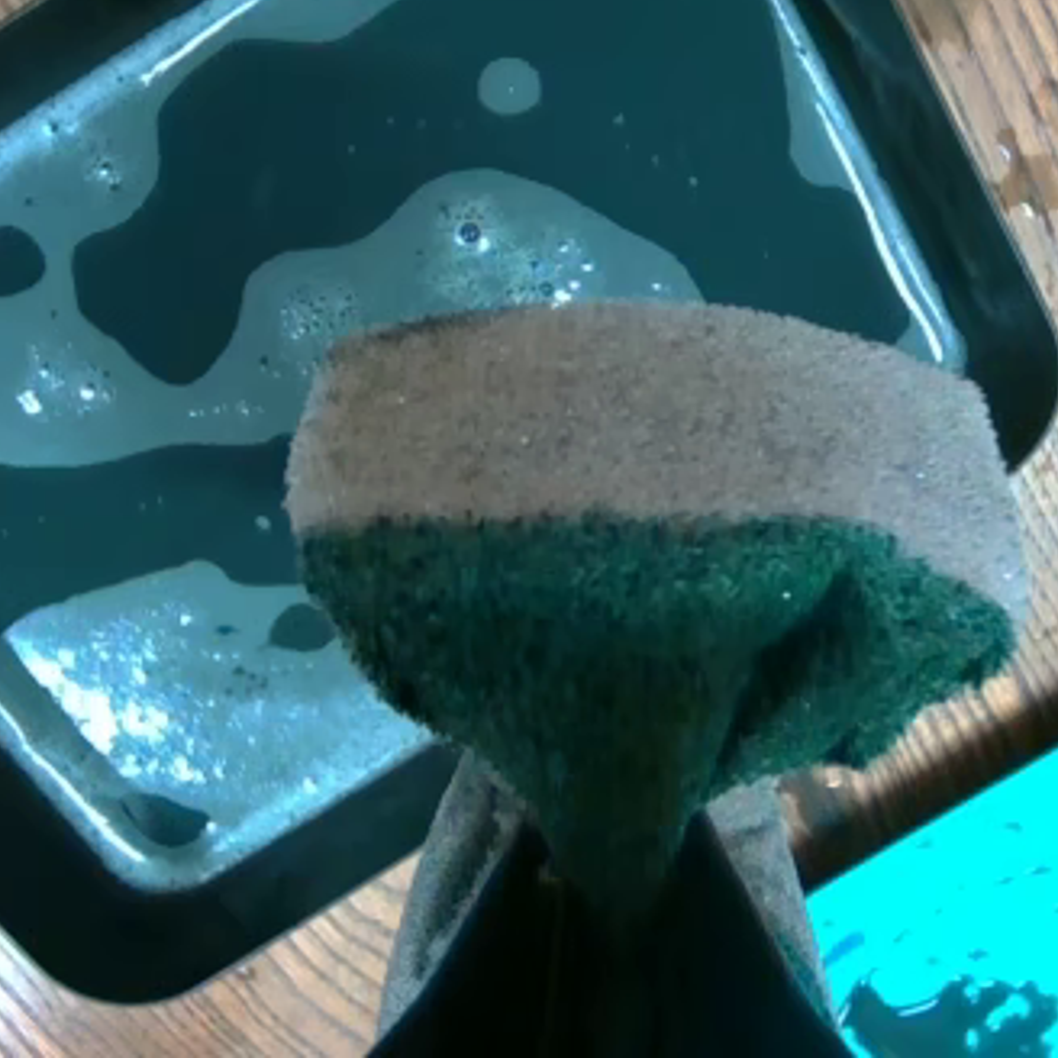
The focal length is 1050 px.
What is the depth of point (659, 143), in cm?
24.5
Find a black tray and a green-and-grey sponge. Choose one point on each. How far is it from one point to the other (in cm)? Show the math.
Black tray: at (137, 882), depth ≈ 26.7 cm
Green-and-grey sponge: at (653, 508), depth ≈ 7.2 cm
Offset in the image plane ≈ 16.0 cm
Depth offset = 26.7 − 7.2 = 19.5 cm
Distance = √(offset in the image plane² + depth offset²) = √(16.0² + 19.5²) = 25.2 cm
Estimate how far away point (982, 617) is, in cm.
8.1
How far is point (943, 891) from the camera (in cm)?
30.7
